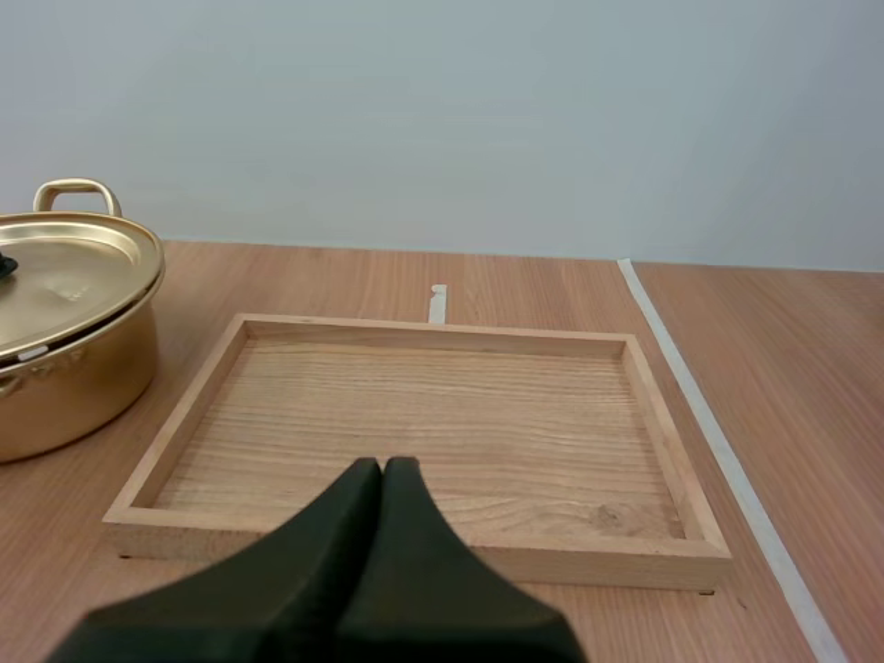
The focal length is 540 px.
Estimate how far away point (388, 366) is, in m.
0.33
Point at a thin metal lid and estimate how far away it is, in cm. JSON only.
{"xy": [87, 265], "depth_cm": 30.1}
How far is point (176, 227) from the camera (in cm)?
47.7
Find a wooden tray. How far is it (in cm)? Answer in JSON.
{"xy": [542, 434], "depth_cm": 29.3}
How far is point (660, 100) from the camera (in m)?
0.40
